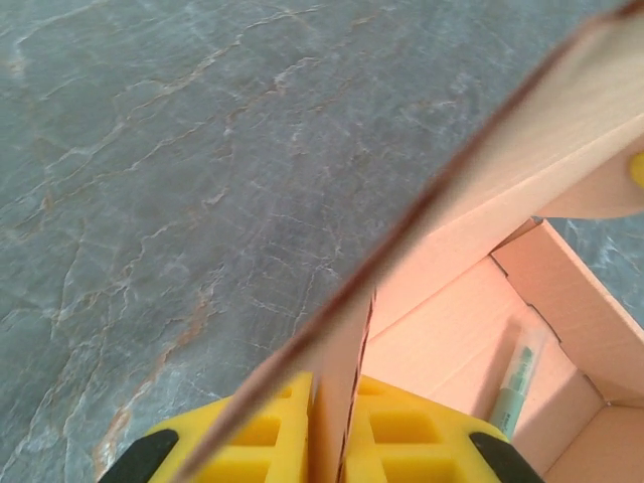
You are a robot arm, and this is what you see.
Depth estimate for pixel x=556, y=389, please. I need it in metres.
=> Pixel x=556, y=389 sits about 0.206 m away.
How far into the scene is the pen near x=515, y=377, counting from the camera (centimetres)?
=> Maybe 19.8 cm.
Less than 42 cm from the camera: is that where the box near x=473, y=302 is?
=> Yes.
